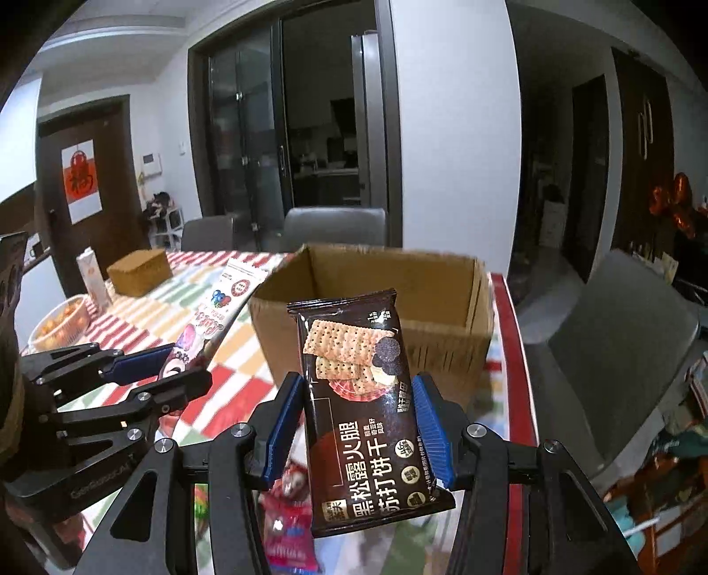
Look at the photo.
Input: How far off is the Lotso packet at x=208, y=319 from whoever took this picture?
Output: 5.9 in
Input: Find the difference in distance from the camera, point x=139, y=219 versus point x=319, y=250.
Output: 52.5 in
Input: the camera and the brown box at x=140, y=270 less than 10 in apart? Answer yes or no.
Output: no
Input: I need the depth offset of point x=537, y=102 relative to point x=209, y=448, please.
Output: 89.1 in
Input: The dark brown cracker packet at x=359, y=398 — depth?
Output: 4.4 in
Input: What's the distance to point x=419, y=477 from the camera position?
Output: 3.6 in
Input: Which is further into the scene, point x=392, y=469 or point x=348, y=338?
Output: point x=348, y=338
